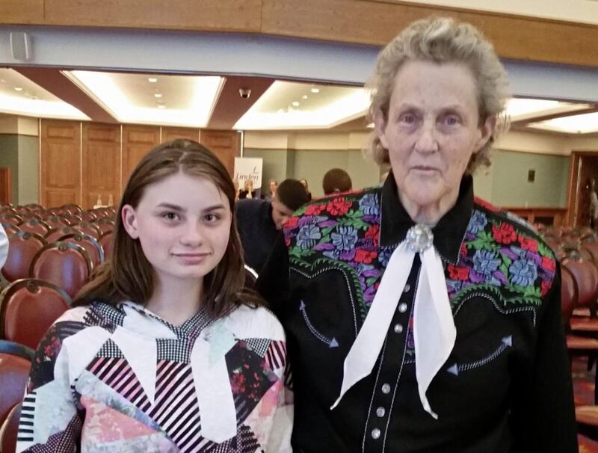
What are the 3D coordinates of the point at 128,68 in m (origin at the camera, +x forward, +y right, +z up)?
(6.07, -2.00, 1.86)

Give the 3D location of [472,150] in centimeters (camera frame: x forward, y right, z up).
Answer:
(119, 40, 18)

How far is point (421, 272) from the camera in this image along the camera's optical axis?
1193 millimetres

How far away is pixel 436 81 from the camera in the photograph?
1.11m

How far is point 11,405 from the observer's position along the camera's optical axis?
4.74 ft

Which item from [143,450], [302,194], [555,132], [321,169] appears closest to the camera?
[143,450]

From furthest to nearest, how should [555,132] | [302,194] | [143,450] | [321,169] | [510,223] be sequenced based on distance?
[321,169] → [555,132] → [302,194] → [510,223] → [143,450]

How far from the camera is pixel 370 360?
1.14 m

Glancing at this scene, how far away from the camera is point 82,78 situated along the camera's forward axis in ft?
30.2

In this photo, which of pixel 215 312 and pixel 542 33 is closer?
pixel 215 312

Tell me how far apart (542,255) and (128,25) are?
5.62 metres

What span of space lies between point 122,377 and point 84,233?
466 centimetres

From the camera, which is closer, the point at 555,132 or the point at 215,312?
the point at 215,312

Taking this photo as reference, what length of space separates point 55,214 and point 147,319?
8824mm

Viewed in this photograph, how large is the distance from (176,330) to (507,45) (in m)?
6.43

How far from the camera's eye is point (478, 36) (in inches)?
45.2

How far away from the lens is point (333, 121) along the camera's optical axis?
12.9 meters

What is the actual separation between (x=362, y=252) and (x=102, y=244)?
4.37 metres

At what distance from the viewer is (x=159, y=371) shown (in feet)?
3.62

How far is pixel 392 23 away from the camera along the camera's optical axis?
598 cm

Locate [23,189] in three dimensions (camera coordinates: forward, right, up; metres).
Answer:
(14.70, -7.85, 1.06)

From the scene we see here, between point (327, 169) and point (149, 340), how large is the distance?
14664 mm

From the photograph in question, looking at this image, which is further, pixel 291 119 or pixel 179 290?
pixel 291 119
